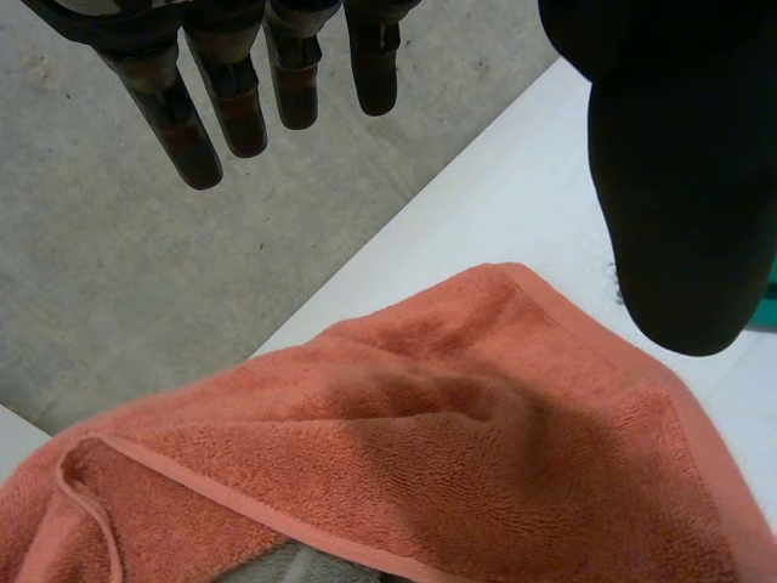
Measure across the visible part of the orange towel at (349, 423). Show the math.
Actual size ≈ 31.9 cm
Edge pixels: (84, 423), (709, 423)
Size in pixels = 709 - 84 = 625 px
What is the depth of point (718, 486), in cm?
16.8
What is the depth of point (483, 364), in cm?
29.3
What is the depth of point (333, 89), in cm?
64.6
